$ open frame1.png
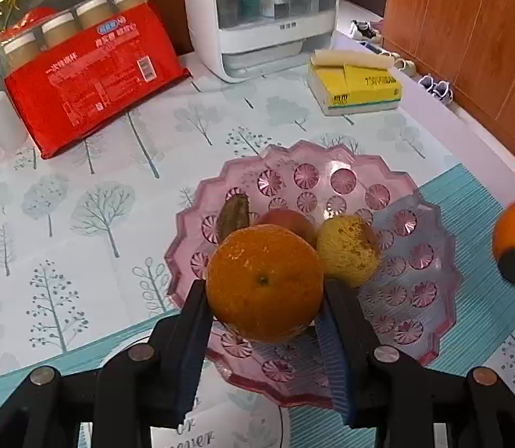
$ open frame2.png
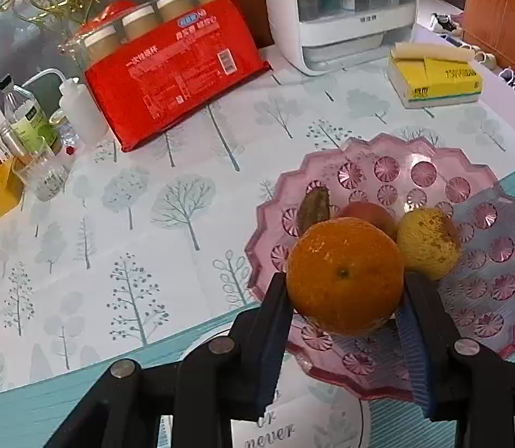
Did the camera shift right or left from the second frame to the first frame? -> Right
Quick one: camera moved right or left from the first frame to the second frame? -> Left
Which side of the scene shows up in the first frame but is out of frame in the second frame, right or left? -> Right
